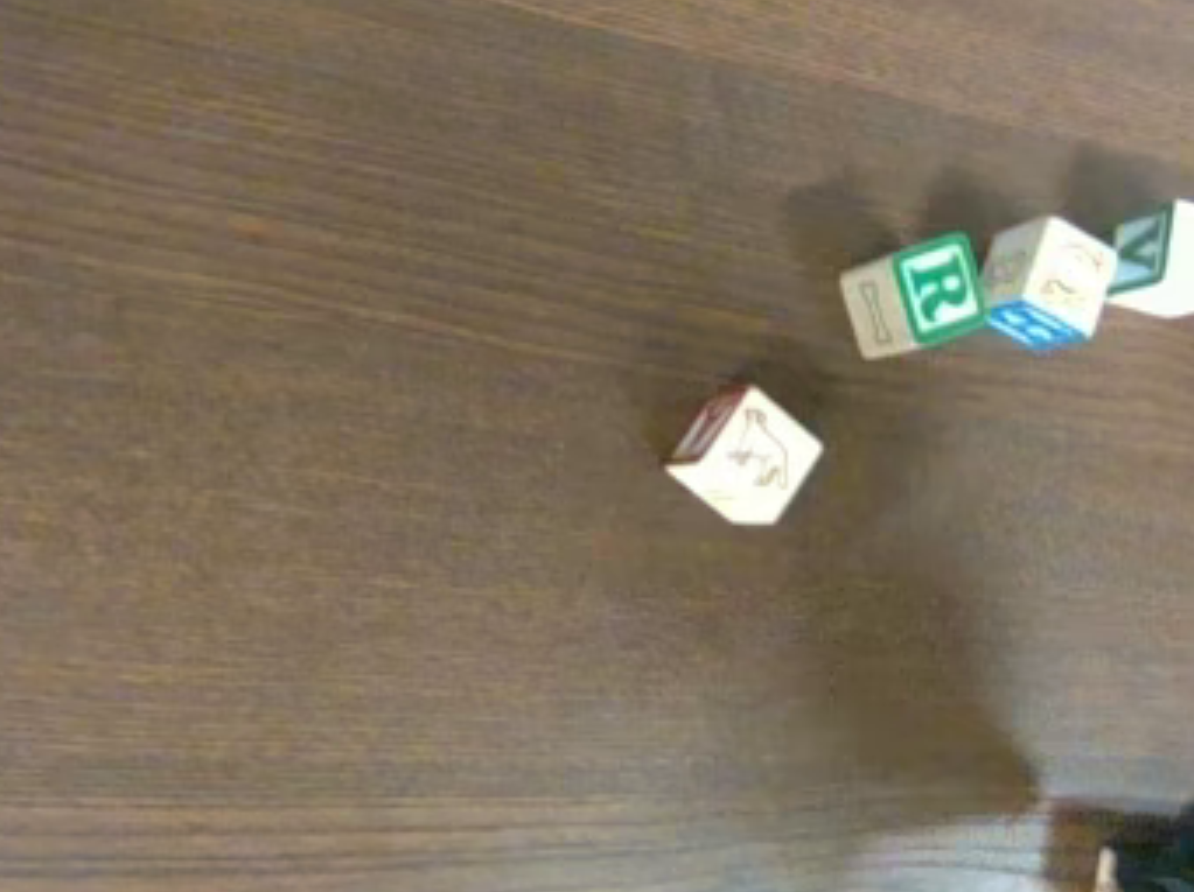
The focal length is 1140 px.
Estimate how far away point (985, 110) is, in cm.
39.5
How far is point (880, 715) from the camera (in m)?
0.39
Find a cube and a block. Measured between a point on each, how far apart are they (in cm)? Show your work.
Cube: at (1048, 267), depth ≈ 36.7 cm
Block: at (747, 456), depth ≈ 33.9 cm
Difference across the image ≈ 12.1 cm
Depth difference = 36.7 − 33.9 = 2.8 cm
Total distance = √(difference across the image² + depth difference²) = √(12.1² + 2.8²) = 12.4 cm
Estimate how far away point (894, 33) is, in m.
0.38
